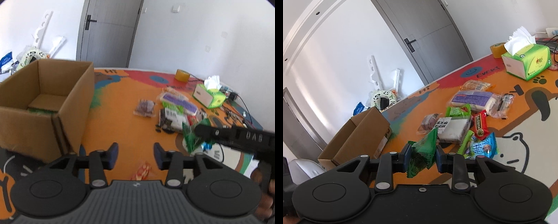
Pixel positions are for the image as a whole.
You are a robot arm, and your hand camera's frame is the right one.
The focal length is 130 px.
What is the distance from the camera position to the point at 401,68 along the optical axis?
189.6cm

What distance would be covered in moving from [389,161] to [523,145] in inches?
7.28

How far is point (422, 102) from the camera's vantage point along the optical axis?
48.0 cm

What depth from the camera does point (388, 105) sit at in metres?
1.903

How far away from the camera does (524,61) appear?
222 millimetres

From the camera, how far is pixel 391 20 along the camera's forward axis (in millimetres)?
1579

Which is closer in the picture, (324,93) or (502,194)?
(502,194)

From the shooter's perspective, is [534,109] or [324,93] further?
[324,93]

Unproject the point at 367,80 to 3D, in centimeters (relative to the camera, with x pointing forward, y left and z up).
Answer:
(194.5, 83.5, 49.2)

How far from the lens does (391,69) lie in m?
1.896

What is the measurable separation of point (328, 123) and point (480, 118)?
284.2 centimetres

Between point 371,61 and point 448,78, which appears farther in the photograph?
point 371,61

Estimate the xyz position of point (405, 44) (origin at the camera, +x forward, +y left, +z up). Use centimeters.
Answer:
(175.0, 22.3, 97.0)

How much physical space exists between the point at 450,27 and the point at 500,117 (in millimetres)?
1935

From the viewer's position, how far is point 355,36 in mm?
1632

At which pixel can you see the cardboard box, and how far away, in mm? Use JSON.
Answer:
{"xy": [359, 133], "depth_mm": 297}

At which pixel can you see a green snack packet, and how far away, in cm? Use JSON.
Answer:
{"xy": [423, 152], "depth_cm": 12.5}

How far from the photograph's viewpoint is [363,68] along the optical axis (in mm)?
1856

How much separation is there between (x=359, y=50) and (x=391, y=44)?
502 mm
